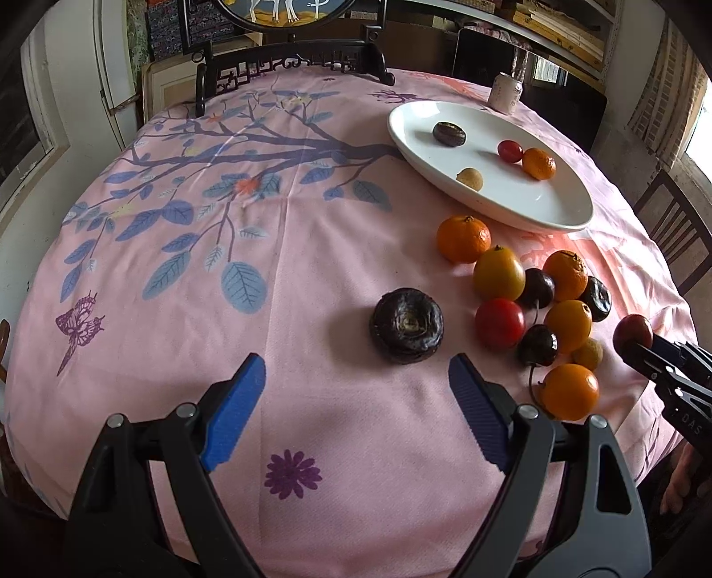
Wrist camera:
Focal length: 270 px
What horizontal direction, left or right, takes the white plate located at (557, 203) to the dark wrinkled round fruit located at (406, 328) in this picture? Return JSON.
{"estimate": "left"}
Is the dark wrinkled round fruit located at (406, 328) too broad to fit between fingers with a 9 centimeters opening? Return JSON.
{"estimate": false}
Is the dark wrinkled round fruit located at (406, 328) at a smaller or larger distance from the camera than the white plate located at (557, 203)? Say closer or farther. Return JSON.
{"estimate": "closer"}
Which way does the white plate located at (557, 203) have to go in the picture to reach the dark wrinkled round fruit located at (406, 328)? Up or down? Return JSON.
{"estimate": "down"}
